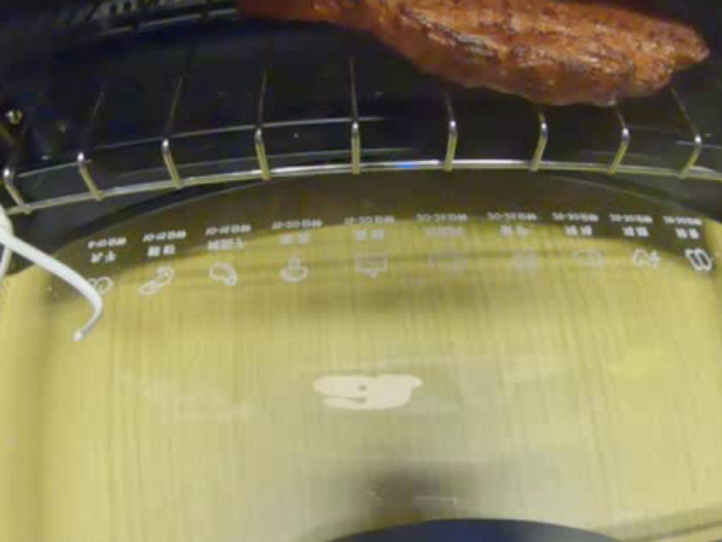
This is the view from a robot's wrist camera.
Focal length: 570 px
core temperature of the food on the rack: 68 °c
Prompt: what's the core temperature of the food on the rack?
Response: the food's core temperature is 68 °c.

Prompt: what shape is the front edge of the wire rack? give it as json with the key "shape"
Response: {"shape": "curved"}

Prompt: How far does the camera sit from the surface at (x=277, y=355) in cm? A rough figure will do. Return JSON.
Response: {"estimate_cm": 16}

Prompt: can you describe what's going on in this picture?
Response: a reddish-brown piece of food that looks like cooked meat sits on a metal wire rack inside a dark oven-like appliance. in front of it is a clear panel printed with a row of small white icons and text, with a yellowish wood-grain surface visible through it. a thin white curved thing pokes in from the left.

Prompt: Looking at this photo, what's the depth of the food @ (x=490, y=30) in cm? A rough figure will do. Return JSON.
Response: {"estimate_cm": 12}

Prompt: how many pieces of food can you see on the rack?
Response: just one

